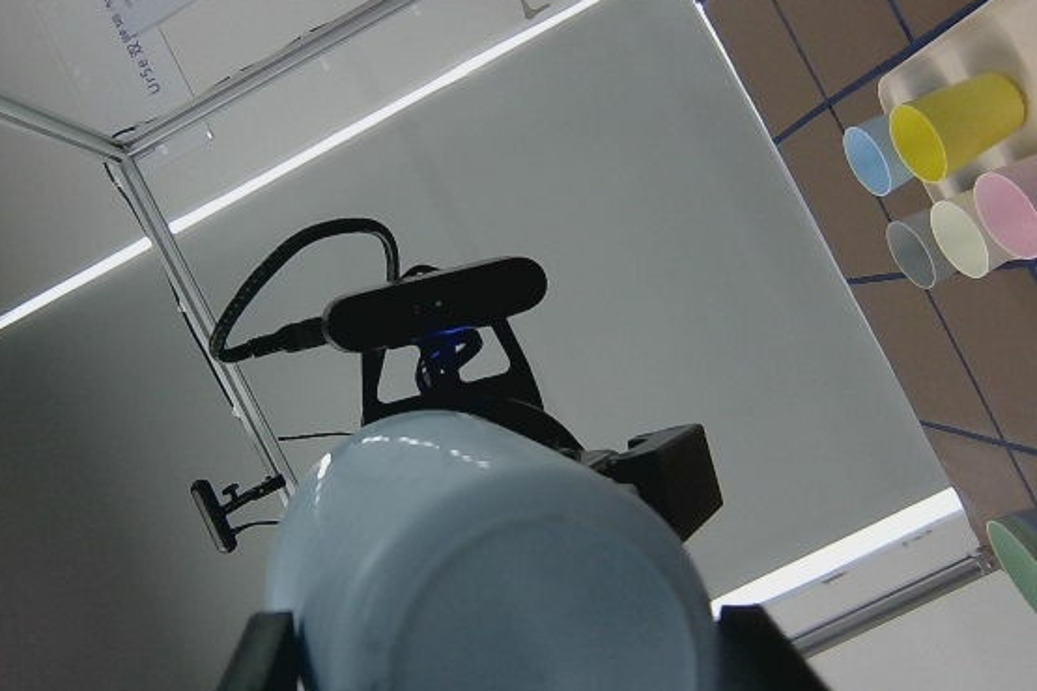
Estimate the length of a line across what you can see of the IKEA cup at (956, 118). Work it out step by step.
True size ≈ 6.4 cm
Endpoints: (940, 90), (978, 154)
Size in pixels = √((978 − 940)² + (154 − 90)²) = 74 px
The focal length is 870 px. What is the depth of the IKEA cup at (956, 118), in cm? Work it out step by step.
Distance from the camera = focal length × true size ÷ size in pixels = 870 × 6.4 ÷ 74 = 75.2 cm
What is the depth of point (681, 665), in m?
0.133
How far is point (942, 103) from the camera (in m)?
0.737
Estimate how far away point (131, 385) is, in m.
2.653
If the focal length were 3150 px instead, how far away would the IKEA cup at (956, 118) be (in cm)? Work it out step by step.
Distance from the camera = focal length × true size ÷ size in pixels = 3150 × 6.4 ÷ 74 = 272.4 cm
